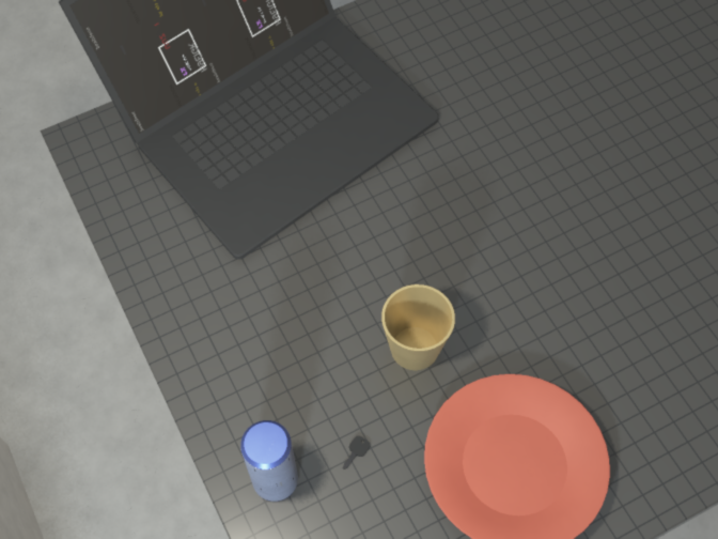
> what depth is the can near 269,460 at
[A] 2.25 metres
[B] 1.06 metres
B
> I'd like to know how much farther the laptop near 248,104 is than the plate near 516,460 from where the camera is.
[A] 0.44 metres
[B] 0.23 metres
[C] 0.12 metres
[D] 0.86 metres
B
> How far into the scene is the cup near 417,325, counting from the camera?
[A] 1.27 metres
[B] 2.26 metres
A
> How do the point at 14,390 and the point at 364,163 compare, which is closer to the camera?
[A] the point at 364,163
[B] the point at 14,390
A
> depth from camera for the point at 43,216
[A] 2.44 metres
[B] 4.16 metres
A
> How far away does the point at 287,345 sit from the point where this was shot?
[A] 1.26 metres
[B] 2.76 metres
A
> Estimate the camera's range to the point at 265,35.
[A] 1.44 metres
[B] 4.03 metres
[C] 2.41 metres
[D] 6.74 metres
A
